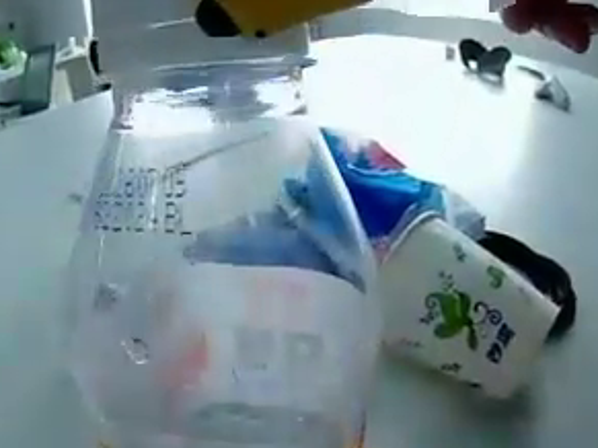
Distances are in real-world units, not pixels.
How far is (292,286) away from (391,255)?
0.14 meters

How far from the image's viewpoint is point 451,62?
1158 millimetres

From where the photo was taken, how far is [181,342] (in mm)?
66

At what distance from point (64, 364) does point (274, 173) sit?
0.692ft

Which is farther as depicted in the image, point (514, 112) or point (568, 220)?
point (514, 112)

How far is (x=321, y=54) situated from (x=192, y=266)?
4.207 ft

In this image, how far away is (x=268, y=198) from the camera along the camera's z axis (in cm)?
6.8

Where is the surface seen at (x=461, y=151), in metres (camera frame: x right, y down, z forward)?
(0.197, -0.091, 0.497)

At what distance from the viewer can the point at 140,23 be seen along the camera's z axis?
6.2 cm

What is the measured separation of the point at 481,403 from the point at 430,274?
0.240 ft

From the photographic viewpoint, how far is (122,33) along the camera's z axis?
0.06 metres

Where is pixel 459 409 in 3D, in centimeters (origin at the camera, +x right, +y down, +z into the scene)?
(8.1, 8.6, 18.8)

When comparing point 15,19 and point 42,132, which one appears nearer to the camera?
point 42,132

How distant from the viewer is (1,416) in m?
0.17

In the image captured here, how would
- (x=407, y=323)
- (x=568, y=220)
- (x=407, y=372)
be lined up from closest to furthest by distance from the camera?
(x=407, y=323)
(x=407, y=372)
(x=568, y=220)

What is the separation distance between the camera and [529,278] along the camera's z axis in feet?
0.90

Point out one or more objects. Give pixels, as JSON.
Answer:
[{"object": "upright clear bottle", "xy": [220, 329]}]

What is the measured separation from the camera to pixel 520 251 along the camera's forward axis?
290mm
